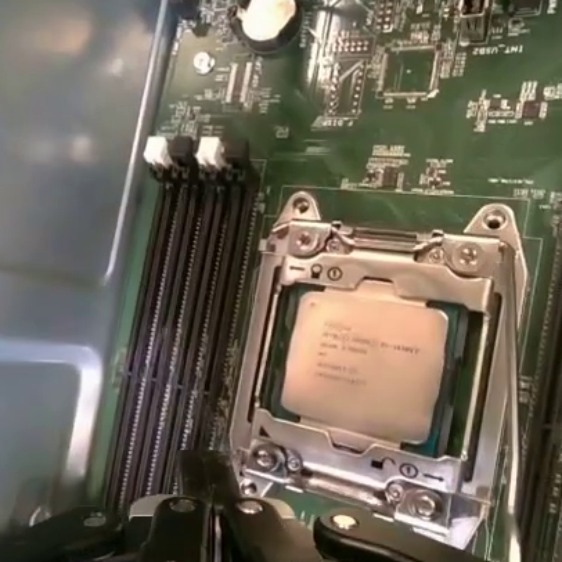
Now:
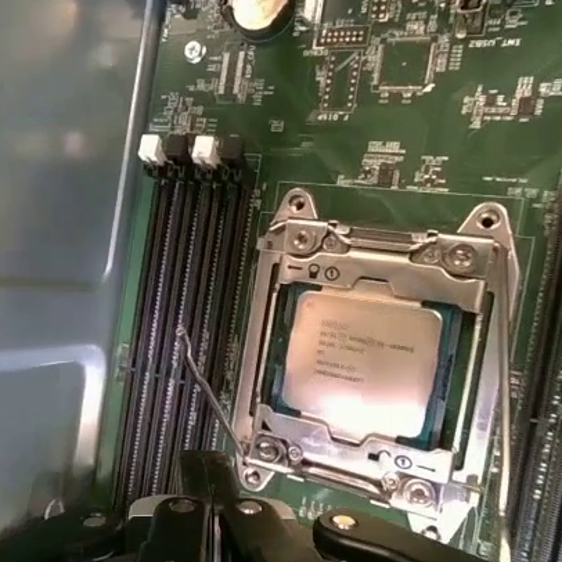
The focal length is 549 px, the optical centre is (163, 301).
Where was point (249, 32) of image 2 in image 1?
[257, 43]
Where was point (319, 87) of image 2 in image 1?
[324, 95]
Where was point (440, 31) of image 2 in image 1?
[444, 39]
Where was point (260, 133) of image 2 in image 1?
[266, 139]
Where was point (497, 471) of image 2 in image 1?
[508, 481]
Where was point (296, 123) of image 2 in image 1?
[301, 130]
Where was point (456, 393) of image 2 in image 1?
[463, 398]
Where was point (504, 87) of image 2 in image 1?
[508, 92]
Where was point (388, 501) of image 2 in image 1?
[392, 515]
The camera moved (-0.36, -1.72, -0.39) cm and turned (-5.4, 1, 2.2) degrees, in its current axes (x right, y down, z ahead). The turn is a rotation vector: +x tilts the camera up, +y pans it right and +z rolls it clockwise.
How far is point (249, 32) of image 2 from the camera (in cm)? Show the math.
Match in image 1: (257, 43)
Lens distortion: small
Without the rotation = (257, 43) rotated by (5.4, -1, -2.2) degrees = (240, -26)
Shift in y = -26 - 32 = -58 px
Pixels from centre = -26 - 301 = -327 px
Depth = (focal length × move down - pixels from centre × move ahead) / shift = (549 × (-1.72) - (-327) × (-0.39)) / (-58) = (-944.28 - 127.53) / (-58) = -1071.81 / (-58) = 18.5 cm
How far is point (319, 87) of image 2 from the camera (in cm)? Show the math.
Match in image 1: (324, 95)
Lens distortion: small
Without the rotation = (324, 95) rotated by (5.4, -1, -2.2) degrees = (311, 29)
Shift in y = 29 - 87 = -58 px
Pixels from centre = 29 - 301 = -272 px
Depth = (focal length × move down - pixels from centre × move ahead) / shift = (549 × (-1.72) - (-272) × (-0.39)) / (-58) = (-944.28 - 106.08) / (-58) = -1050.36 / (-58) = 18.1 cm
